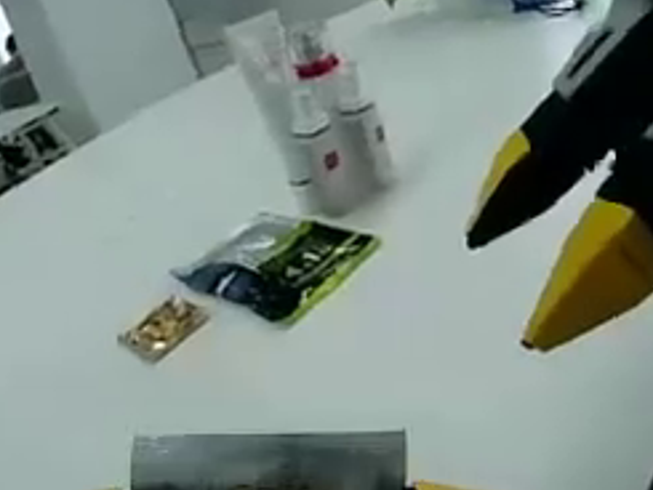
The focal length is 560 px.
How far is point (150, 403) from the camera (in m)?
0.357
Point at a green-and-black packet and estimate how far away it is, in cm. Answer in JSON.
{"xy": [289, 267], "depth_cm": 44.3}
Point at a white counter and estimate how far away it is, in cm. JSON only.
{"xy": [19, 363], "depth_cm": 45.9}
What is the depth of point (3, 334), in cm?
52.4
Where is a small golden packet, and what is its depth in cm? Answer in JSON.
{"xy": [161, 334], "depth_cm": 42.6}
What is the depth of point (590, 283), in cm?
12.7
